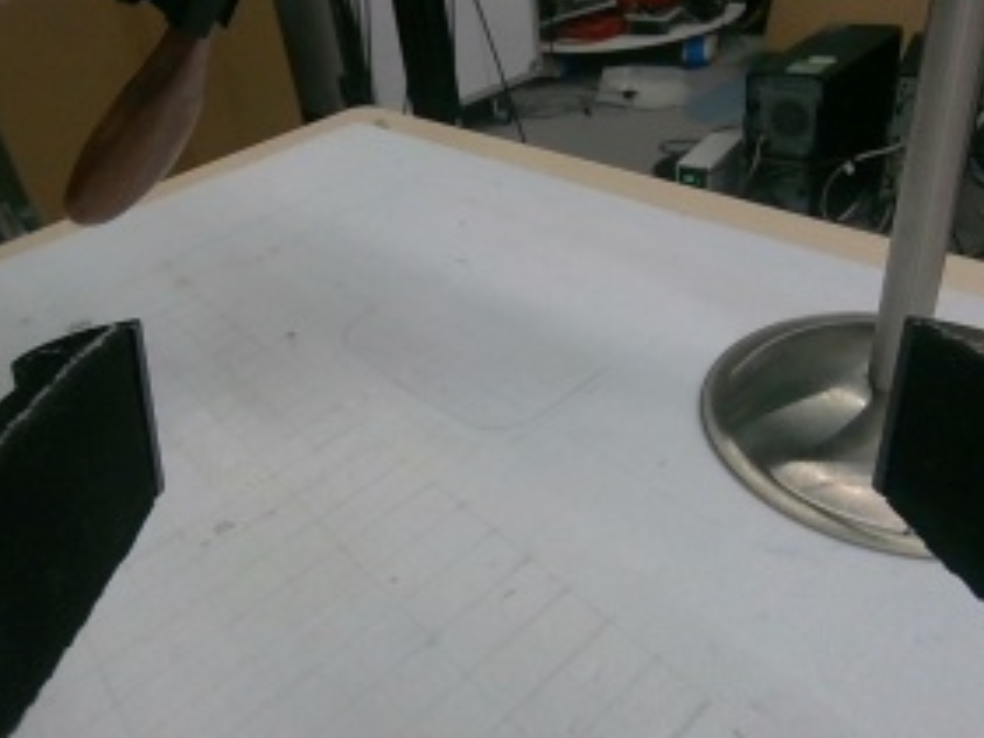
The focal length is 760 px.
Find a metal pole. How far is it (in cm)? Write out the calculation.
Pixel: (933, 131)
Opposite edges: (913, 136), (967, 148)
Span in pixels = √((967 - 913)² + (148 - 136)²) = 55 px
True span ≈ 1.7 cm
Depth = focal length × true span / span in pixels = 760 × 1.7 / 55 = 23.5 cm
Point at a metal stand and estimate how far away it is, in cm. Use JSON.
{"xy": [796, 382], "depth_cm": 33.0}
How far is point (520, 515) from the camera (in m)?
0.299
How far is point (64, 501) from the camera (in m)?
0.070
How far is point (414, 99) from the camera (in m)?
1.616
